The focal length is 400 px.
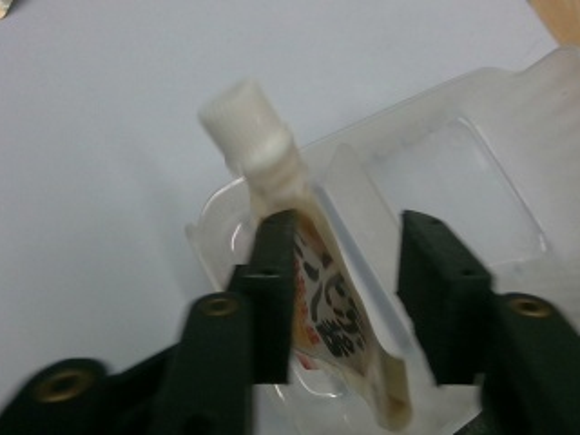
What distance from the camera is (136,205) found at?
250mm

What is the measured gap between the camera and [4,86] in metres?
0.259

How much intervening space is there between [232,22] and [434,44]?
158 millimetres

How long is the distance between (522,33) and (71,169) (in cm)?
36.4

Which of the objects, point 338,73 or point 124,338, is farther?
point 338,73

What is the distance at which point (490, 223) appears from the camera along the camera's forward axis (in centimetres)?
27.2

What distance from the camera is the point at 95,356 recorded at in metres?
0.226

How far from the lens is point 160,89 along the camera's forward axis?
10.65 inches

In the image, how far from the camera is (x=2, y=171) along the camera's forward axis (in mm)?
246

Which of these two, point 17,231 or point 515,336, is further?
point 17,231

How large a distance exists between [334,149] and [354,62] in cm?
7.4

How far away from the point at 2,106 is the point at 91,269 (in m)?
0.119

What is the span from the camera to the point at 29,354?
223 millimetres

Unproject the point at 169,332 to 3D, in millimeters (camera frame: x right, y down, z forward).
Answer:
(-70, 67, 233)

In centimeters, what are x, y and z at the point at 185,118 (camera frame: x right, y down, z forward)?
(-6.9, -6.6, 26.8)

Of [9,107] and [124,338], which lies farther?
[9,107]

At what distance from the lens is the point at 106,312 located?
232 millimetres
